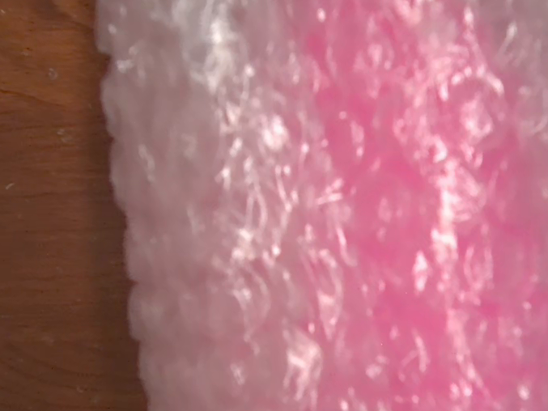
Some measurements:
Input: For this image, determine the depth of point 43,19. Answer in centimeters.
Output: 17.9 centimetres
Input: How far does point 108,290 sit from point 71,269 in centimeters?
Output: 1.2 centimetres
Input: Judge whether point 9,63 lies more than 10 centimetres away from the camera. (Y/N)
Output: Y
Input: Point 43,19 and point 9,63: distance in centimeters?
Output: 1.6 centimetres
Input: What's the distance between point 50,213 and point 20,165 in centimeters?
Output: 1.6 centimetres
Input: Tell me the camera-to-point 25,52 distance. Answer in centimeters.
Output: 17.9 centimetres
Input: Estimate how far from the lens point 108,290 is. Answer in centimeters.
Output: 17.3 centimetres
